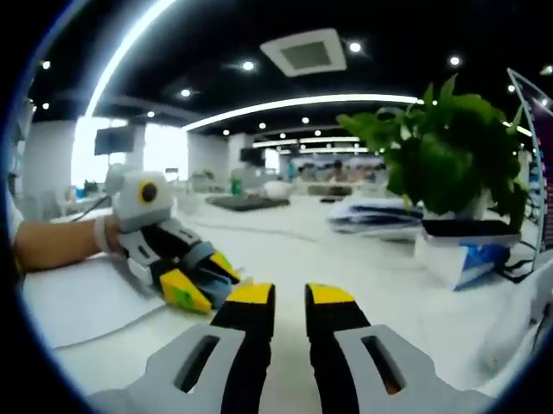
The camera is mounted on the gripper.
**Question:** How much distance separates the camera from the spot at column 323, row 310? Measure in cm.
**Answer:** 7.7

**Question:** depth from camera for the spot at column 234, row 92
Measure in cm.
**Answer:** 333.0

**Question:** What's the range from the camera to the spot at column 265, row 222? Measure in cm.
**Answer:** 45.0

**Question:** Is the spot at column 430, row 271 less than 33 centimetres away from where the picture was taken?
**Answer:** Yes

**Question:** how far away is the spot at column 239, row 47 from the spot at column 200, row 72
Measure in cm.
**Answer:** 98.5

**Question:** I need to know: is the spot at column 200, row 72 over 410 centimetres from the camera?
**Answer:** No

